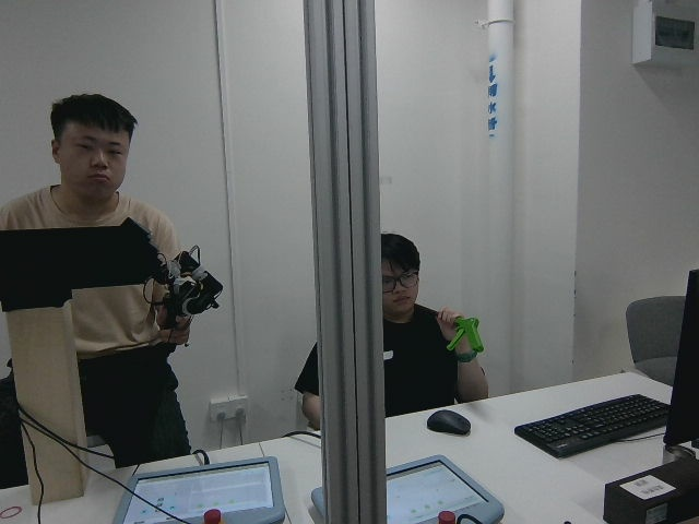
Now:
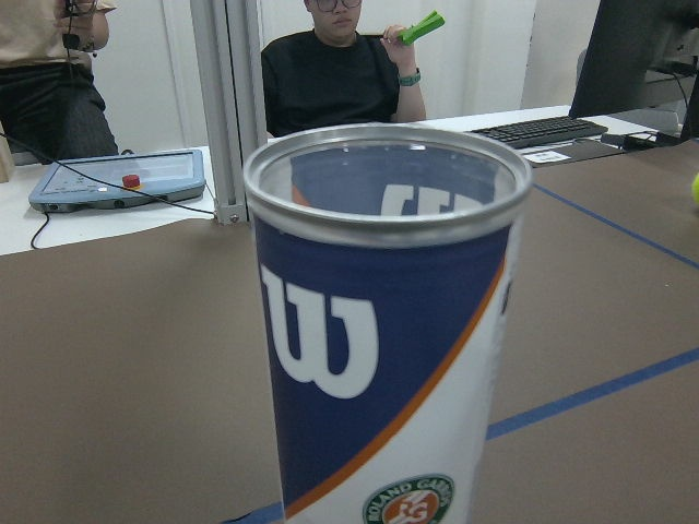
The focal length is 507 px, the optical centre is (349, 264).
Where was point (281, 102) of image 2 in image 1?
hidden
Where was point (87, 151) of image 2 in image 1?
[162, 447]
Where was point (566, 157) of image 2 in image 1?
[670, 488]
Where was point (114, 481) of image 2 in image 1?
out of view
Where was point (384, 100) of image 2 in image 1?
[446, 372]
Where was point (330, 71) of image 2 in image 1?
[392, 345]
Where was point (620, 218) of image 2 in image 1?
out of view
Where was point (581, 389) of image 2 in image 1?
out of view
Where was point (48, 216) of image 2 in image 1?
out of view
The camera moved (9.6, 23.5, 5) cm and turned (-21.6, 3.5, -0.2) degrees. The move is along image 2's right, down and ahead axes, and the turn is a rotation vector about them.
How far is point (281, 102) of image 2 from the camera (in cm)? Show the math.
Same point in image 1: hidden, so can't triangulate
Depth by eye ~ 153.8 cm
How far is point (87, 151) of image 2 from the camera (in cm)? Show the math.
Same point in image 1: (162, 447)
Lens distortion: small
With the camera's turn undone = (162, 447) rotated by (21.6, -3.5, 0.2) degrees = (138, 250)
Disparity in y = 250 - 151 = 99 px
Pixels from centre = 250 - 264 = -14 px
Depth = (focal length * move down - pixels from centre * move ahead) / disparity = (507 * 23.5 - (-14) * 5) / 99 = (11914.5 - (-70)) / 99 = 11984.5 / 99 = 121.1 cm
